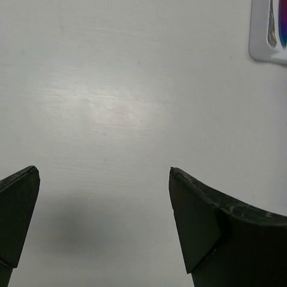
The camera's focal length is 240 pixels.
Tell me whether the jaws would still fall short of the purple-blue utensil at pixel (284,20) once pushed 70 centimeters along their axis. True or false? False.
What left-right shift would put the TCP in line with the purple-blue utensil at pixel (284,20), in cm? Right by 27.6 centimeters.
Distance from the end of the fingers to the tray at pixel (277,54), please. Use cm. 37.2 centimeters.
